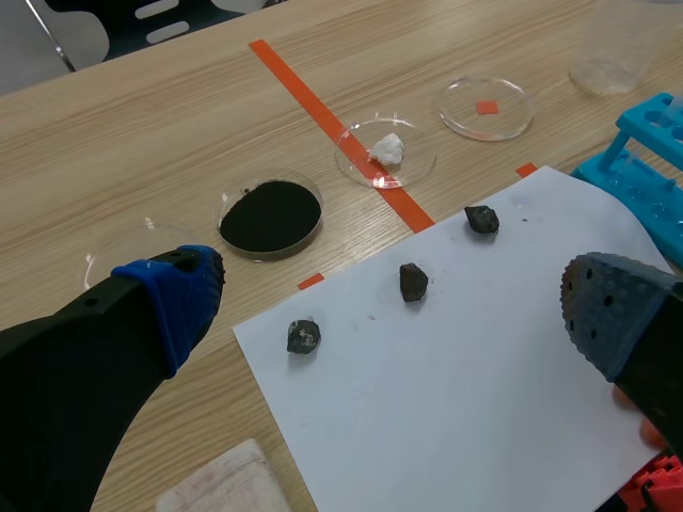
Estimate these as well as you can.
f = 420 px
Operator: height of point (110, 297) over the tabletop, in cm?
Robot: approx. 20.3 centimetres
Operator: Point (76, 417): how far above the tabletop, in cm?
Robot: approx. 20.1 centimetres
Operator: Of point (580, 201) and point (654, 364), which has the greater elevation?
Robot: point (654, 364)
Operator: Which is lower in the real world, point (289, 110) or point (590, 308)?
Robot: point (289, 110)
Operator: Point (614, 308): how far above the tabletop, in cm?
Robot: approx. 18.8 centimetres
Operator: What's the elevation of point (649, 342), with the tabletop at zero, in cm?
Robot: approx. 19.2 centimetres
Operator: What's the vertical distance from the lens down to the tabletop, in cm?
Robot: approx. 27.2 centimetres
